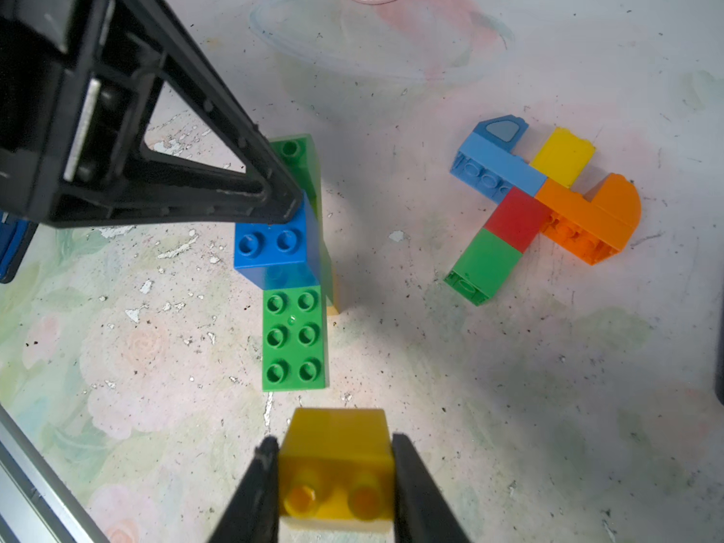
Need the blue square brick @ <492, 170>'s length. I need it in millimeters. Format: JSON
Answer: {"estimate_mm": 63}
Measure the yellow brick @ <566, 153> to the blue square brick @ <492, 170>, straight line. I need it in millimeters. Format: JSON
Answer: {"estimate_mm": 54}
